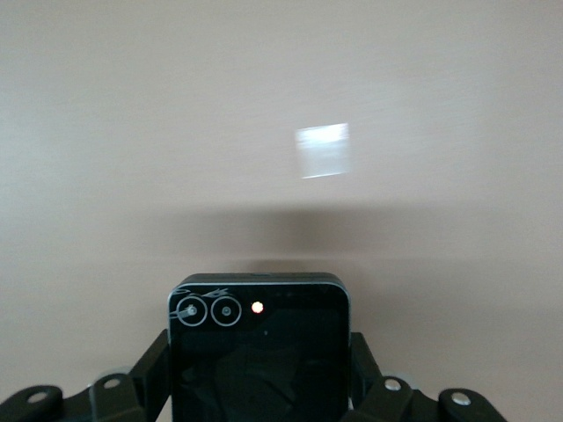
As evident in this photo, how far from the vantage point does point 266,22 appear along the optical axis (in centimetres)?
20.1

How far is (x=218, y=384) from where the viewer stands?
132 mm

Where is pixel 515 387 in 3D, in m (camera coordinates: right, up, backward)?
(0.145, -0.109, -0.213)

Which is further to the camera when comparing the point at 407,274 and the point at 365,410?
the point at 407,274

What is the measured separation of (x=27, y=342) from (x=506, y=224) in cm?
32.7

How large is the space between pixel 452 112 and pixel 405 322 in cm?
13.0

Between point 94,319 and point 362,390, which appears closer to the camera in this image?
point 362,390

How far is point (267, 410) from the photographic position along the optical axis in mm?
132

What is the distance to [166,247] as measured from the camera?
0.22 metres

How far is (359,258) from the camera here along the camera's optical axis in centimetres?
21.2

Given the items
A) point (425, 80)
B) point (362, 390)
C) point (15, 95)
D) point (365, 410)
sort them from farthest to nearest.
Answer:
1. point (15, 95)
2. point (425, 80)
3. point (362, 390)
4. point (365, 410)

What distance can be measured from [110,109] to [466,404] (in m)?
0.23

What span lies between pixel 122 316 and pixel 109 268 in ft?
0.11

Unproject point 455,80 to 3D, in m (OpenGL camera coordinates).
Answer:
(0.099, 0.078, -0.195)

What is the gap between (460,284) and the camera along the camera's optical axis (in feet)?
0.68

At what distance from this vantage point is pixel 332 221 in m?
0.21

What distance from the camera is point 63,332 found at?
0.23 meters
